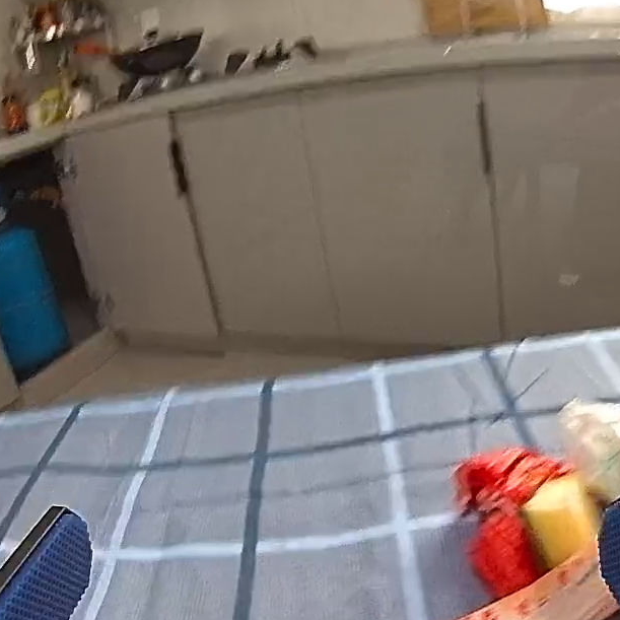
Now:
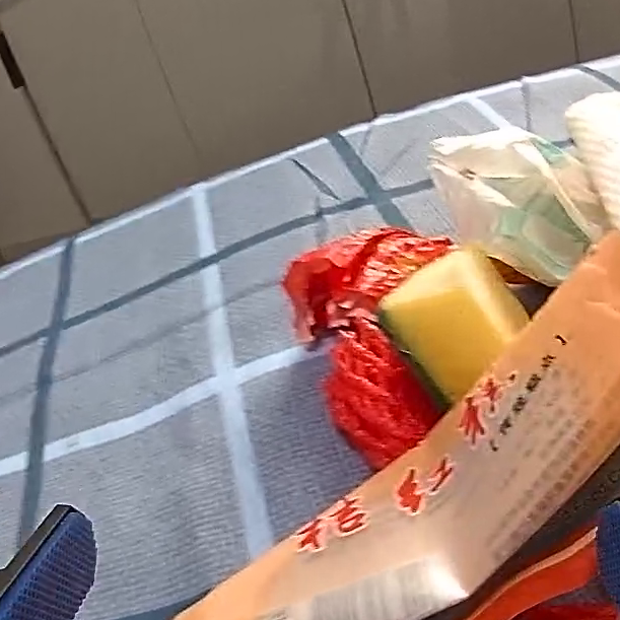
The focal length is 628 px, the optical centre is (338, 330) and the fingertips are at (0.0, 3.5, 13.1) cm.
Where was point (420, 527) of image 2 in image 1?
out of view
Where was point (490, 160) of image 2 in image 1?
[597, 426]
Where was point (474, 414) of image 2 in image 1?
[564, 574]
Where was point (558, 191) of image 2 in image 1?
out of view
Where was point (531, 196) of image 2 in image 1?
[617, 451]
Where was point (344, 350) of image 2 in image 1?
[489, 526]
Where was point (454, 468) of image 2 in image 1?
[549, 599]
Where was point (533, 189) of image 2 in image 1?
[619, 447]
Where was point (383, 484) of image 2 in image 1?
[508, 603]
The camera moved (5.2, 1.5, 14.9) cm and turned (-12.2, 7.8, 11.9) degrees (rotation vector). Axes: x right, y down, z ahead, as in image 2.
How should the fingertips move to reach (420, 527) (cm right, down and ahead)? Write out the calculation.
In image 1: out of view, so can't triangulate
Estimated depth ≈ 13.8 cm
Right of the camera ≈ 1.9 cm
Down from the camera ≈ 4.5 cm
Offset = (right, down, depth) - fingertips = (1.9, 4.5, 13.8) - (0.0, 3.5, 13.1) = (1.9, 1.0, 0.7) cm
Between the fingers? maybe
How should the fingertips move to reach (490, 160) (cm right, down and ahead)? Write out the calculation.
In image 1: (597, 426)
Lens distortion: too large to triangulate
Estimated depth ≈ 22.5 cm
Right of the camera ≈ 5.7 cm
Down from the camera ≈ -6.4 cm
Offset = (right, down, depth) - fingertips = (5.7, -6.4, 22.5) - (0.0, 3.5, 13.1) = (5.7, -9.9, 9.4) cm
Between the fingers? no
